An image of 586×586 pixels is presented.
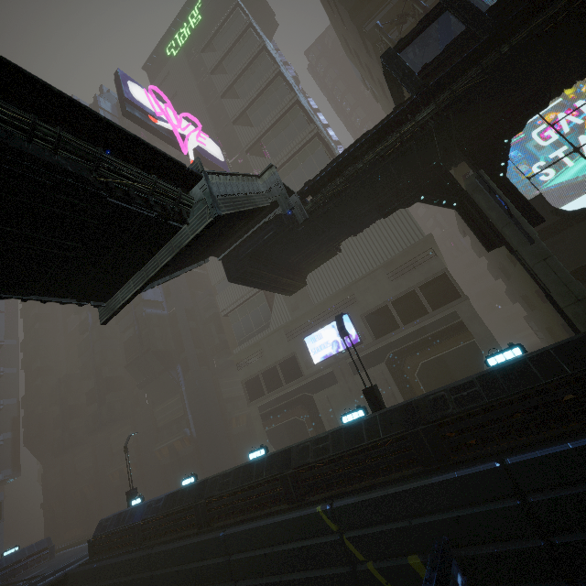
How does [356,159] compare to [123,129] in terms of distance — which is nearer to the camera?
[123,129]

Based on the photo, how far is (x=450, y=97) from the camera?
37.2ft

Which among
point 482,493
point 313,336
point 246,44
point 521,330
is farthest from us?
point 521,330

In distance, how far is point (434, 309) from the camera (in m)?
23.7

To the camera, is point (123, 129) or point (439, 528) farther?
point (439, 528)

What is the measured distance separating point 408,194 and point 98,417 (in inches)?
1915

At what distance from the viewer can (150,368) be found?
1511 inches

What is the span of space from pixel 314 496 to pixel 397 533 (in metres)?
3.38

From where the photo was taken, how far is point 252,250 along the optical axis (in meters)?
14.9

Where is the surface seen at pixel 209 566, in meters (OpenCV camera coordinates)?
(-3.82, 12.46, 13.36)

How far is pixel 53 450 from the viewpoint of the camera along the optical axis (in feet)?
158

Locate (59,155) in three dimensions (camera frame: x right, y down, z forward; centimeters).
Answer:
(-402, -238, 505)

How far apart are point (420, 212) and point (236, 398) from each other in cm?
5316

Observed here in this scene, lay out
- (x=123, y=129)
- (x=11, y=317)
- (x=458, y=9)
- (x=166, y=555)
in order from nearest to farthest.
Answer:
(x=123, y=129), (x=458, y=9), (x=166, y=555), (x=11, y=317)

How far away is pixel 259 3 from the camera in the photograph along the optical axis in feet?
169

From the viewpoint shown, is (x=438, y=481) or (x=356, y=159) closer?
(x=438, y=481)

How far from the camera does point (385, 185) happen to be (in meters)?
14.2

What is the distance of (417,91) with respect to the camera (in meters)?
11.3

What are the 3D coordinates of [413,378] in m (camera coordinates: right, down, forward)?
(9.73, 6.92, 23.67)

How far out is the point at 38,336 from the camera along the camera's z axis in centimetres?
5997

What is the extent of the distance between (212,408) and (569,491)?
35150 millimetres

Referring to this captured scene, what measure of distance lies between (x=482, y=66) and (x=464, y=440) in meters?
13.1

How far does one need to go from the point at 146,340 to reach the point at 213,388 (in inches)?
427
